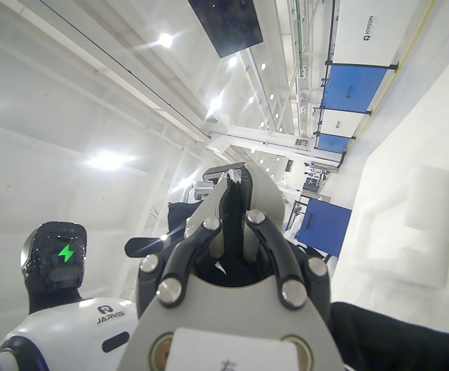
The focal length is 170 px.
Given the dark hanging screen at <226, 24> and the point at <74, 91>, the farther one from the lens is the dark hanging screen at <226, 24>.
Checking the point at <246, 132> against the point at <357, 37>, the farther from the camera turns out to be the point at <246, 132>.
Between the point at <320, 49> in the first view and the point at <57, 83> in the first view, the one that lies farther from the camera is the point at <320, 49> in the first view.
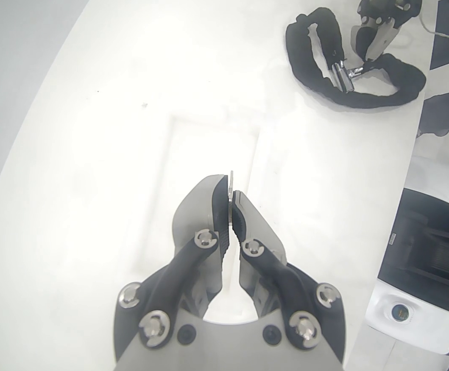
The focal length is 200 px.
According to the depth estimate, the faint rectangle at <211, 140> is 0.31 m from the camera.
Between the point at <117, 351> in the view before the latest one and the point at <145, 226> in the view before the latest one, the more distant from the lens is the point at <145, 226> in the view before the latest one.
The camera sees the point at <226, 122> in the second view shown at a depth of 0.31 m.
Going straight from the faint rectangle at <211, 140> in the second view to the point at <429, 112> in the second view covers 0.81 m.
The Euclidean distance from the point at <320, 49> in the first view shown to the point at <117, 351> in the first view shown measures 5.81 m.
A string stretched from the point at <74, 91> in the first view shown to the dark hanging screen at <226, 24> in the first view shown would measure 2.63 m.
